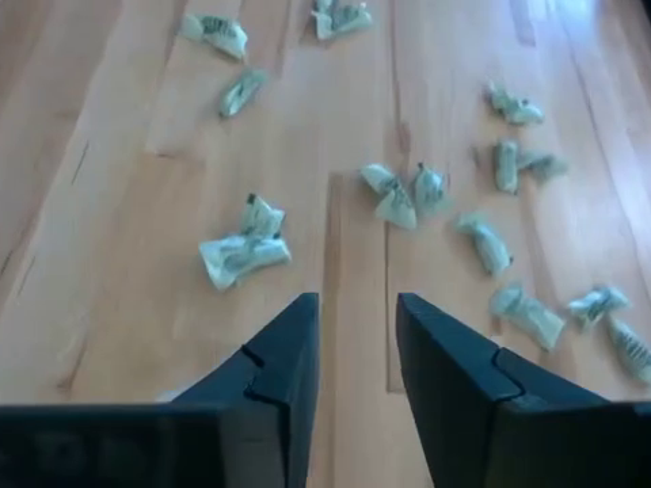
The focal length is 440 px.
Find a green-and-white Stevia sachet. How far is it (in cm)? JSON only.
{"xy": [646, 363], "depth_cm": 31.4}
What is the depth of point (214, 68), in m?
0.34
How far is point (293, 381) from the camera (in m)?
0.06
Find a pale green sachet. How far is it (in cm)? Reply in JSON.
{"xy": [516, 307], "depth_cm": 31.1}
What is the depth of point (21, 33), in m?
0.31
